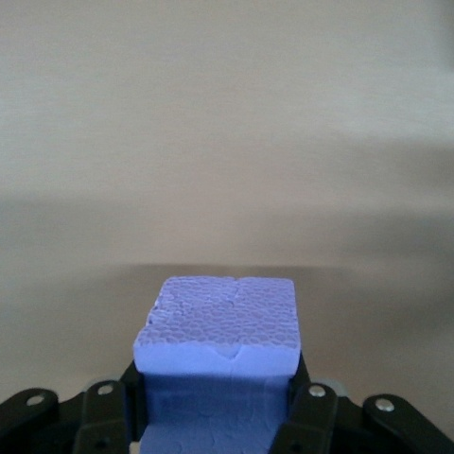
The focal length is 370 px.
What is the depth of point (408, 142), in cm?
23.4
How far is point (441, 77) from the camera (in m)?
0.23
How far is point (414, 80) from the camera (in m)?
0.23
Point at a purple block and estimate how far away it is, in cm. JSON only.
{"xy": [218, 345], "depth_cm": 11.5}
